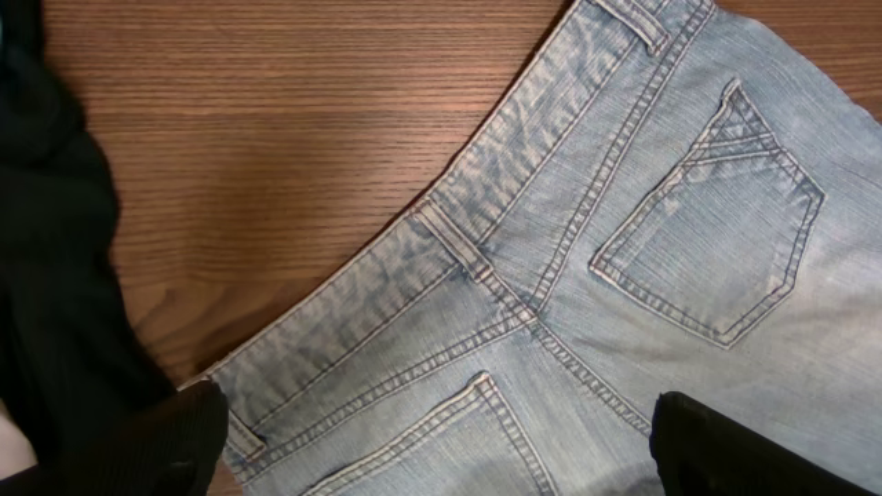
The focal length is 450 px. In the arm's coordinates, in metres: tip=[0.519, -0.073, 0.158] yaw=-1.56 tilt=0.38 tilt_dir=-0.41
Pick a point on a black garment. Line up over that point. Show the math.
Black garment: pixel (80, 378)
Where the gripper would land: (394, 277)
Offset right in the picture ≈ -0.158 m
Offset up in the picture ≈ -0.045 m
Picture right, in the arm's axes = (cos(yaw), sin(yaw)) = (cos(-1.56), sin(-1.56)) = (0.011, -1.000)
Picture up, in the arm's axes = (-sin(yaw), cos(yaw)) = (1.000, 0.011)
Move = offset right × picture right + offset up × picture up = -0.158 × (0.011, -1.000) + (-0.045) × (1.000, 0.011) = (-0.047, 0.158) m
Target = tip + move = (0.519, -0.073) + (-0.047, 0.158) = (0.472, 0.085) m
Distance to move = √((-0.047)² + 0.158²) = 0.165 m
Already lined up (within 0.02 m)? 0.165 ≥ 0.02, so no
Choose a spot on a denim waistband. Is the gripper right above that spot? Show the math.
Denim waistband: pixel (604, 28)
Where the gripper would land: (394, 277)
Offset right in the picture ≈ 0.119 m
Offset up in the picture ≈ 0.143 m
Picture right, in the arm's axes = (cos(yaw), sin(yaw)) = (cos(-1.56), sin(-1.56)) = (0.011, -1.000)
Picture up, in the arm's axes = (-sin(yaw), cos(yaw)) = (1.000, 0.011)
Move = offset right × picture right + offset up × picture up = 0.119 × (0.011, -1.000) + 0.143 × (1.000, 0.011) = (0.144, -0.117) m
Target = tip + move = (0.519, -0.073) + (0.144, -0.117) = (0.663, -0.190) m
Distance to move = √(0.144² + (-0.117)²) = 0.186 m
Lined up (within 0.02 m)? 0.186 ≥ 0.02, so no
